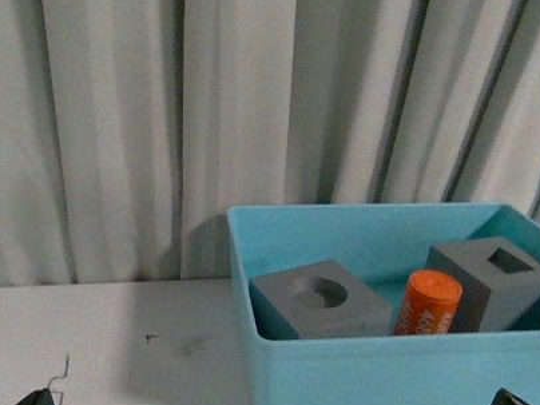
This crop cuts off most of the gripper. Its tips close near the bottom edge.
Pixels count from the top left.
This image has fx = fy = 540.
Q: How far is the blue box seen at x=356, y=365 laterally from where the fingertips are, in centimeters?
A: 9.6 cm to the right
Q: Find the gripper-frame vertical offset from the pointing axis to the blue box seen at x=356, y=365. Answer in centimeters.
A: 17.6 cm down
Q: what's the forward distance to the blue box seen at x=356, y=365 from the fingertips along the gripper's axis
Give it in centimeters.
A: 22.8 cm
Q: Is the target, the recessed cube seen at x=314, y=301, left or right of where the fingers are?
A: right
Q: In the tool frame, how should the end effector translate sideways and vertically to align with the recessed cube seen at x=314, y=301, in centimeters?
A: 8.2 cm to the right, 18.0 cm down
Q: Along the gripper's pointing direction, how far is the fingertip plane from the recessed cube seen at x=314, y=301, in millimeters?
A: 322 mm
